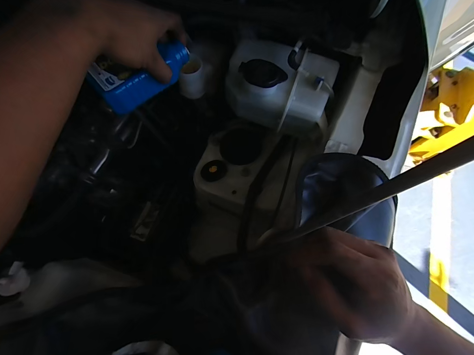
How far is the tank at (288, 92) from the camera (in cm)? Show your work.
Endpoints: (230, 59), (333, 93)
Real span ~ 17.2 cm
Span in the image = sqrt((333 - 230)**2 + (93 - 59)**2) = 108 px
Focal length ~ 220 px
Depth = focal length * real span / span in the image = 220 * 17.2 / 108 = 35.0 cm
